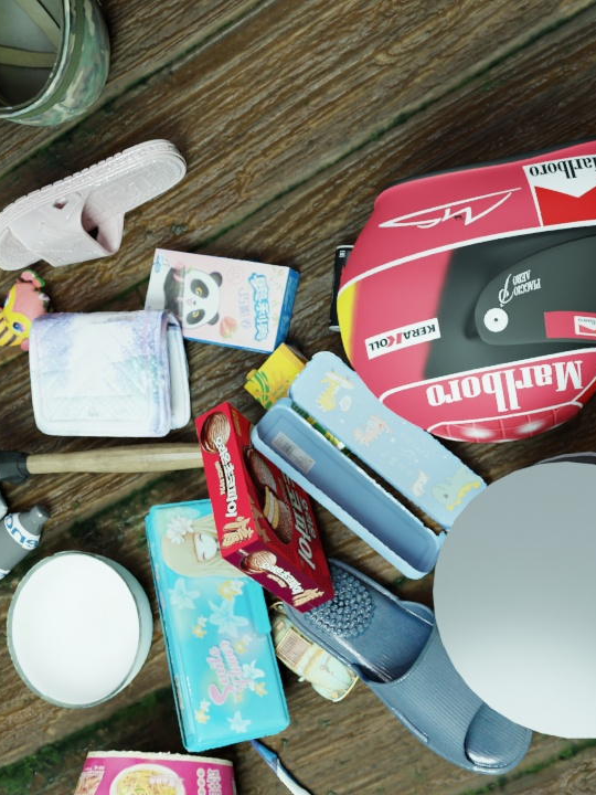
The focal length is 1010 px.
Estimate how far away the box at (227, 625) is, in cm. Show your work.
Edges: (189, 500), (238, 743)
Physical size: about 24.0 cm
Apparent size = sqrt((238 - 189)^2 + (743 - 500)^2) = 248 px
Distance from the camera = focal length * physical size / apparent size = 1010 * 24.0 / 248 = 97.7 cm
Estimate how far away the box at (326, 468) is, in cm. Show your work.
Edges: (250, 386), (440, 548)
Physical size: about 22.9 cm
Apparent size = sqrt((440 - 250)^2 + (548 - 386)^2) = 250 px
Distance from the camera = focal length * physical size / apparent size = 1010 * 22.9 / 250 = 92.5 cm
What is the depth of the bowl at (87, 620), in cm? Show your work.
Edges: (76, 551), (76, 708)
Physical size: about 15.9 cm
Apparent size = 708 - 551 = 157 px
Distance from the camera = focal length * physical size / apparent size = 1010 * 15.9 / 157 = 102.3 cm
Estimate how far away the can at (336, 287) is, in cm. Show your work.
Edges: (345, 244), (330, 330)
Physical size: about 8.5 cm
Apparent size = sqrt((345 - 330)^2 + (330 - 244)^2) = 87 px
Distance from the camera = focal length * physical size / apparent size = 1010 * 8.5 / 87 = 98.7 cm
